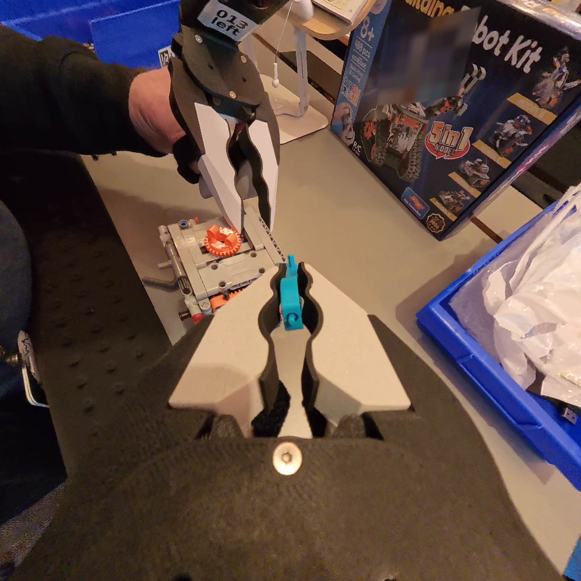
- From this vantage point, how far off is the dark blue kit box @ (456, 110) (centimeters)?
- The dark blue kit box @ (456, 110) sits about 29.5 centimetres away.
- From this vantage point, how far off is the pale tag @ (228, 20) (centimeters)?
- The pale tag @ (228, 20) sits about 18.5 centimetres away.
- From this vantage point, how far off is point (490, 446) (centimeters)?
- Point (490, 446) sits about 25.2 centimetres away.
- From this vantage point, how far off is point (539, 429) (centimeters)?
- Point (539, 429) sits about 22.1 centimetres away.
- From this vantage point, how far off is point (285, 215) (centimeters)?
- Point (285, 215) sits about 36.6 centimetres away.
